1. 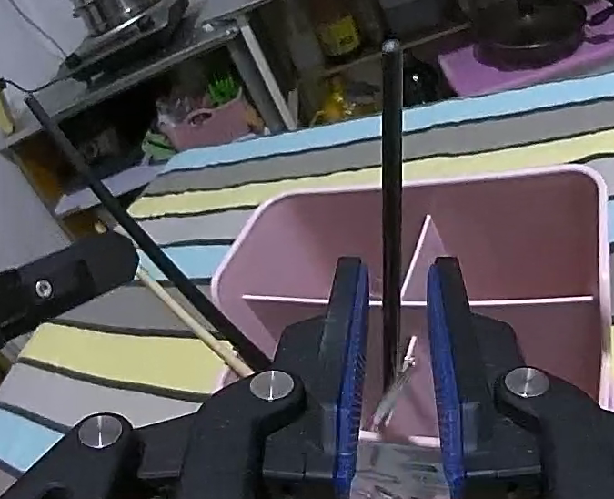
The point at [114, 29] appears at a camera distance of 126.1 cm.
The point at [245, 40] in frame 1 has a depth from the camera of 118.8 cm.
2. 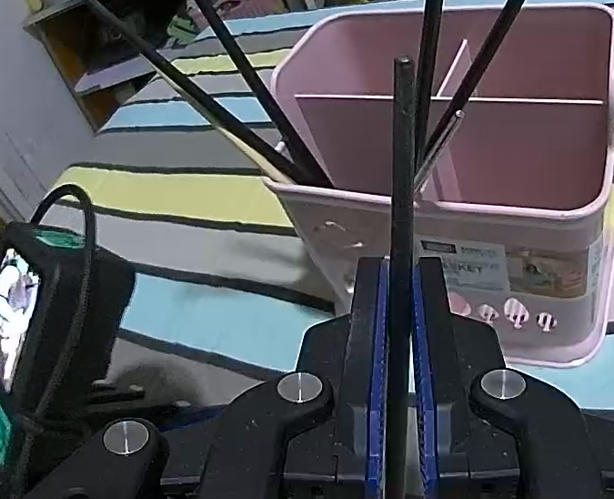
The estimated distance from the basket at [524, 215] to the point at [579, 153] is 4.5 cm.
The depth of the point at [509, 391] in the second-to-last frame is 7.9 cm.
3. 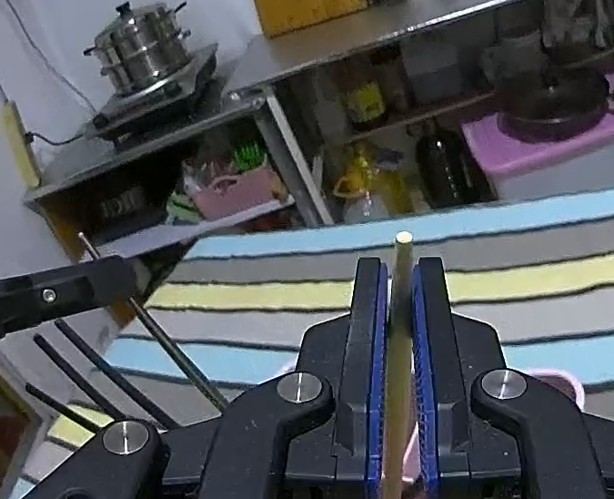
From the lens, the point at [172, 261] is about 162.1 cm away.
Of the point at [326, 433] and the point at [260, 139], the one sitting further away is the point at [260, 139].
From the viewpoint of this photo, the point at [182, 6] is 141.6 cm away.
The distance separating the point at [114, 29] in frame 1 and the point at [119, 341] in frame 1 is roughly 106.5 cm.
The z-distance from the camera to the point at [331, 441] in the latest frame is 7.9 cm.
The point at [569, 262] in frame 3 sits 44.2 cm from the camera.
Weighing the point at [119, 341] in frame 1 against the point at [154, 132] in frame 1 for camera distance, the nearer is the point at [119, 341] in frame 1.
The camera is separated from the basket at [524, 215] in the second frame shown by 18.1 cm.
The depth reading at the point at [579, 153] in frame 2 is 19.9 cm.
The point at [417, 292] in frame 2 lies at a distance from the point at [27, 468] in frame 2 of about 13.7 cm.
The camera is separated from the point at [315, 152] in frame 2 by 26.6 cm.
